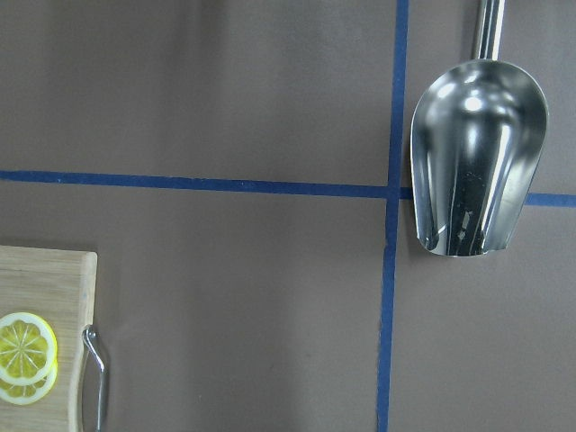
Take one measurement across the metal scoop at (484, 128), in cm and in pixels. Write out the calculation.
Physical size: about 9.7 cm
Opposite edges: (410, 128), (546, 128)
Size in the image = 546 - 410 = 136 px
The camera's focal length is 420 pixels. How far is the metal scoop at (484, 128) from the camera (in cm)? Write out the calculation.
Depth = focal length * physical size / size in the image = 420 * 9.7 / 136 = 30.0 cm
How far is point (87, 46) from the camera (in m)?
0.37
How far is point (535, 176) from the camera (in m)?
0.34
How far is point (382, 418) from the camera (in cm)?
34.2
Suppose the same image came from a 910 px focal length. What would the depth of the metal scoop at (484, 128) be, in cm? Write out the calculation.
Depth = focal length * physical size / size in the image = 910 * 9.7 / 136 = 64.9 cm
